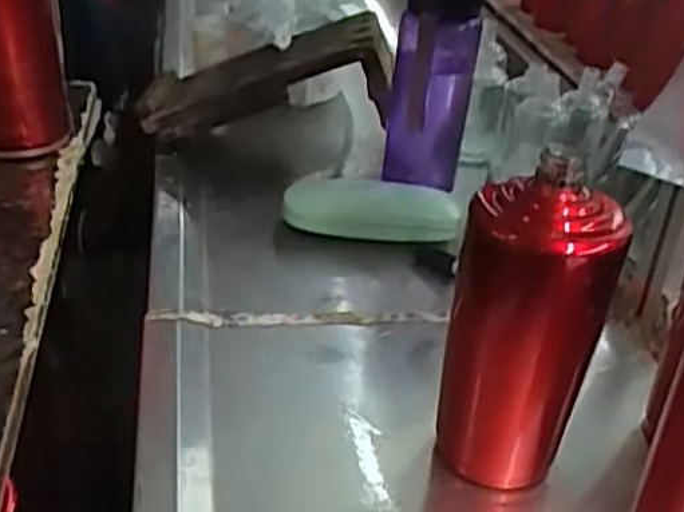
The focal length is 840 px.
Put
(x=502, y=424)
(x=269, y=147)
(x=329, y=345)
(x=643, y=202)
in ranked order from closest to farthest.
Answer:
(x=502, y=424), (x=329, y=345), (x=643, y=202), (x=269, y=147)

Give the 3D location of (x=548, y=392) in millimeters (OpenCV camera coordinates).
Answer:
(118, 78, 470)

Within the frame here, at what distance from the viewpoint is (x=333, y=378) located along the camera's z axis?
0.584 meters

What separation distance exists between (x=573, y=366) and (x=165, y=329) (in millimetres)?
287

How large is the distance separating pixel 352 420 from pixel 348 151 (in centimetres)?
53.2

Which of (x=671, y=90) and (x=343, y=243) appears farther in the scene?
(x=343, y=243)

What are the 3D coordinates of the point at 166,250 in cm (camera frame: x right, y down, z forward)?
(-17.3, -0.4, 84.0)

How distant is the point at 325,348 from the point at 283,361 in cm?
3.3

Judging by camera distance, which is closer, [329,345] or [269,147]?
[329,345]

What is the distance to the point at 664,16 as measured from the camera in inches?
40.15

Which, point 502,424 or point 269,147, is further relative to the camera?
point 269,147

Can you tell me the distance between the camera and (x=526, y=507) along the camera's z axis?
50.4 centimetres

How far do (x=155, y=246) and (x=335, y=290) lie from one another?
0.865 feet

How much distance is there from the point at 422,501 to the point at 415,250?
26.0 cm

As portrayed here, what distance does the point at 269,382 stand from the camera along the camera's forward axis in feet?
1.971

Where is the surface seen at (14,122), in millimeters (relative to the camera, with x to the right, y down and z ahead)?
(-271, -109, 716)

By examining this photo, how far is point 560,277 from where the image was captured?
1.416ft

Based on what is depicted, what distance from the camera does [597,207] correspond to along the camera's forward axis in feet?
1.404

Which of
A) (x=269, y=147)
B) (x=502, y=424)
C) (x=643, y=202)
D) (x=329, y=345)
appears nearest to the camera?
(x=502, y=424)

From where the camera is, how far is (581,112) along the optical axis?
847 millimetres

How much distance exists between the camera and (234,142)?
906 millimetres

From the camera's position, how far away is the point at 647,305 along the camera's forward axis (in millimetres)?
639

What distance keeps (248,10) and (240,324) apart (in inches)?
19.38
